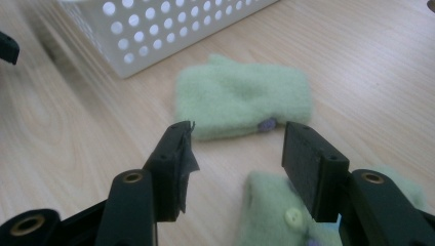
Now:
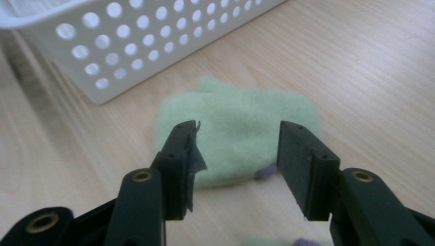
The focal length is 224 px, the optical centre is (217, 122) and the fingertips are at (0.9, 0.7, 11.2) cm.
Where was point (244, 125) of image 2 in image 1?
[248, 87]
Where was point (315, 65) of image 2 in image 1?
[306, 49]
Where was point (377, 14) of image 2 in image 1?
[357, 11]
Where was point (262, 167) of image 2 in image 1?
[263, 119]
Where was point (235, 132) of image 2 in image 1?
[241, 94]
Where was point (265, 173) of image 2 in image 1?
[265, 126]
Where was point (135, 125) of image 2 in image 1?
[155, 94]
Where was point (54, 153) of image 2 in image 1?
[88, 115]
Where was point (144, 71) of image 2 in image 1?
[162, 51]
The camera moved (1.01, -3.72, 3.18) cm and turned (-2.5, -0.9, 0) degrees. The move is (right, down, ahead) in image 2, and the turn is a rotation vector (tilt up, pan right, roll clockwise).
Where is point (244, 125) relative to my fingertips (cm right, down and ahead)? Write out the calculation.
Match in image 1: (248, 87)
Lens distortion: small
Corrected for the turn = (248, 87) rotated by (2.5, 0.9, 0) degrees = (252, 77)
Disparity in y = 77 − 125 = -48 px
Pixels from centre = 77 − 122 = -45 px
Depth = (focal length × move down − pixels from centre × move ahead) / disparity = (224 × (-3.72) − (-45) × 3.18) / (-48) = (-833.28 − (-143.1)) / (-48) = -690.18 / (-48) = 14.4 cm
Right of the camera = (x − centre x) × depth / focal length = (244 − 217) × 14.4 / 224 = 1.7 cm
Down from the camera = (y − centre y) × depth / focal length = (125 − 122) × 14.4 / 224 = 0.2 cm
From the fingertips = (right, down, depth) − fingertips = (1.7, 0.2, 14.4) − (0.9, 0.7, 11.2) = (0.8, -0.5, 3.2) cm
Between the fingers? no
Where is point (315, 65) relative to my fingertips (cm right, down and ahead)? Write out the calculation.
Match in image 1: (306, 49)
Lens distortion: small
Corrected for the turn = (306, 49) rotated by (2.5, 0.9, 0) degrees = (312, 38)
Disparity in y = 38 − 65 = -27 px
Pixels from centre = 38 − 122 = -84 px
Depth = (focal length × move down − pixels from centre × move ahead) / disparity = (224 × (-3.72) − (-84) × 3.18) / (-27) = (-833.28 − (-267.12)) / (-27) = -566.16 / (-27) = 21.0 cm
Right of the camera ≈ 9.3 cm
Down from the camera ≈ -5.5 cm
From the fingertips = (right, down, depth) − fingertips = (9.3, -5.5, 21.0) − (0.9, 0.7, 11.2) = (8.4, -6.2, 9.8) cm
Between the fingers? no
